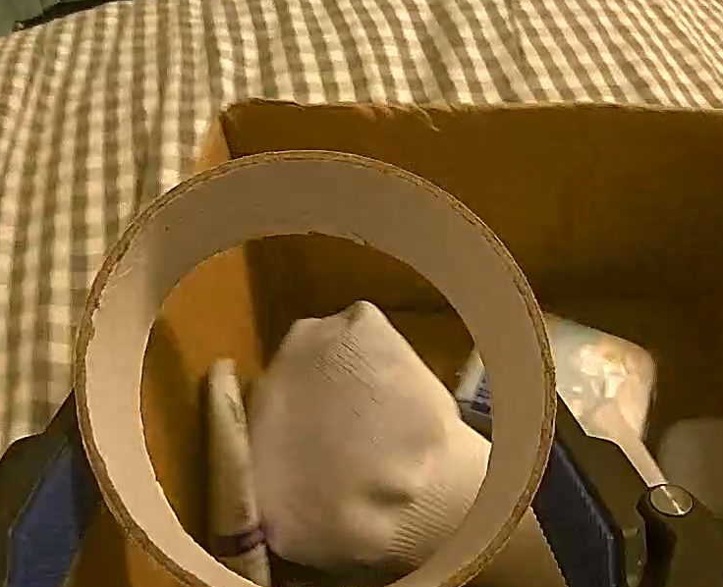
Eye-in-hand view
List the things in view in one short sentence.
There is a white ring in a gripper, an open cardboard box containing a whitish ribbed fabric item, a thin pale tube-like item and a shiny clear or white package, and a checkered cloth.

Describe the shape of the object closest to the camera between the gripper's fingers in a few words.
A round, hollow ring

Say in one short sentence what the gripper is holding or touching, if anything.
The gripper is holding a white ring with a brown cardboard-like edge.

Could you check which is nearer to the camera, point column 472, row 364 or the spot at pixel column 358, row 433?
the spot at pixel column 358, row 433

Give me the range from the camera to the open brown cardboard box at pixel column 493, row 159.
20.2 cm

